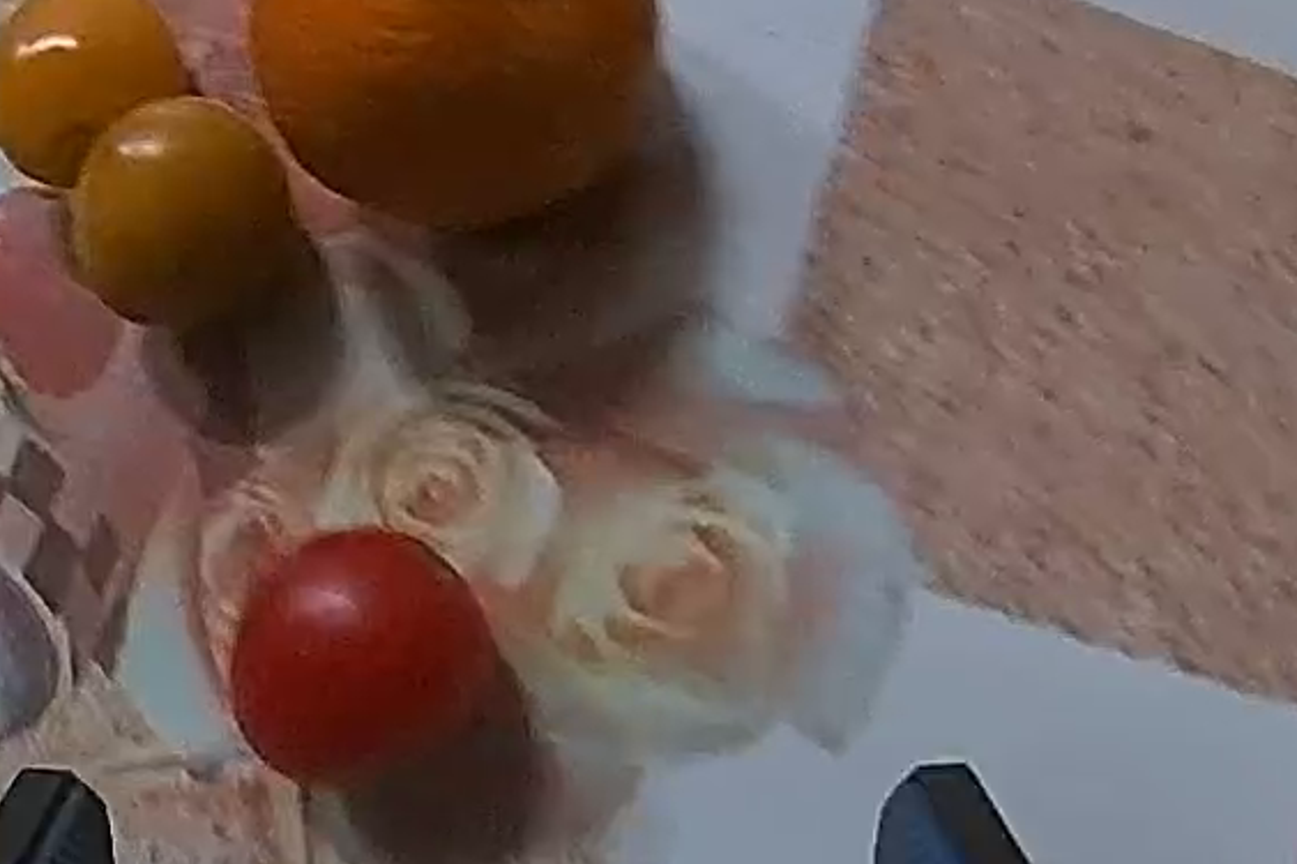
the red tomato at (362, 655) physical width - 0.9 inches
